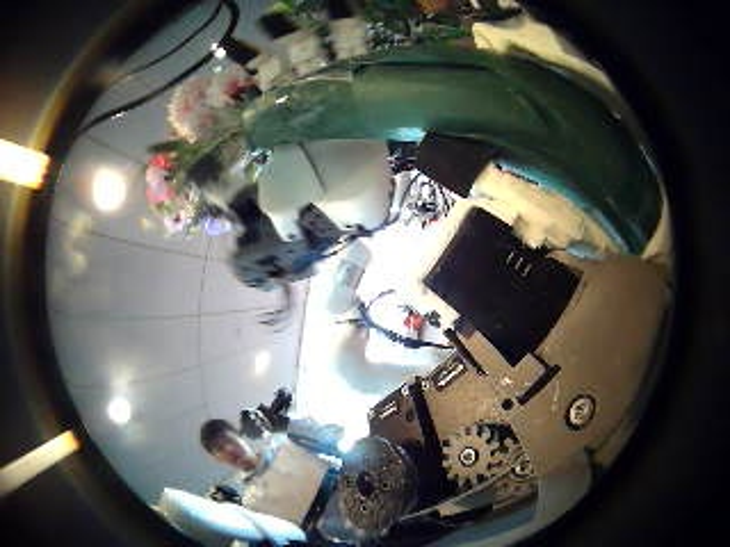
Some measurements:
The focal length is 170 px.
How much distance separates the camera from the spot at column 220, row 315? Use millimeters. That's 1487mm.
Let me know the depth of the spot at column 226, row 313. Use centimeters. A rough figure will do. Close to 158cm.
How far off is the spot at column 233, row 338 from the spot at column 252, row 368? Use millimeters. About 601mm, straight-line.
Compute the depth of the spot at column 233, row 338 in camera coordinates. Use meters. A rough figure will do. 1.67m, roughly.
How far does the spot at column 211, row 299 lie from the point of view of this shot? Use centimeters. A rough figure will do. 137cm.
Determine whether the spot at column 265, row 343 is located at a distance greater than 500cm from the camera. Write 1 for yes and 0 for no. 0
